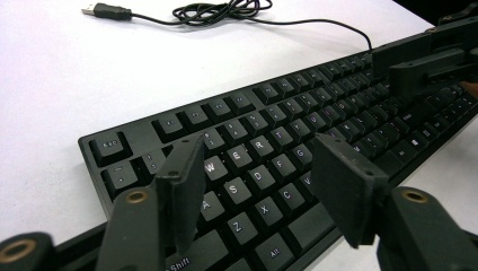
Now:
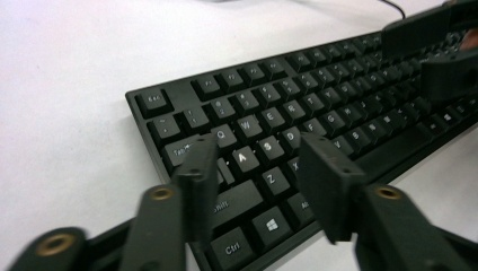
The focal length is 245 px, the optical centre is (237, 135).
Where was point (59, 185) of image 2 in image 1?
out of view
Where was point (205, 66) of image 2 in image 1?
[171, 100]
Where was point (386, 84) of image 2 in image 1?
[355, 111]
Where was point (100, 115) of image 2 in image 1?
[52, 163]
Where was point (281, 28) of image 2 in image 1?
[250, 57]
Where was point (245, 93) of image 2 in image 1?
[209, 131]
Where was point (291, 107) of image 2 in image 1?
[258, 144]
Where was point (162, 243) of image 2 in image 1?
on the gripper
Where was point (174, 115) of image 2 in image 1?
[131, 161]
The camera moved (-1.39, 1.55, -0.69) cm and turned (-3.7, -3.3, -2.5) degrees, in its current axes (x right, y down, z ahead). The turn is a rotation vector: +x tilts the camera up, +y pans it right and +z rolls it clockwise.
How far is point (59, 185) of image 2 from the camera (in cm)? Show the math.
Match in image 1: out of view, so can't triangulate
Estimated depth: about 13.3 cm
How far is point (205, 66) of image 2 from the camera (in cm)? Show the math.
Match in image 1: (171, 100)
Lens distortion: small
Corrected for the turn = (171, 100) rotated by (3.7, 3.3, 2.5) degrees = (187, 82)
Disparity in x = 187 - 205 = -18 px
Pixels from centre = 187 - 237 = -50 px
Depth = (focal length * move right - pixels from centre * move ahead) / disparity = (245 * (-1.39) - (-50) * (-0.69)) / (-18) = (-340.55 - 34.5) / (-18) = -375.05 / (-18) = 20.8 cm
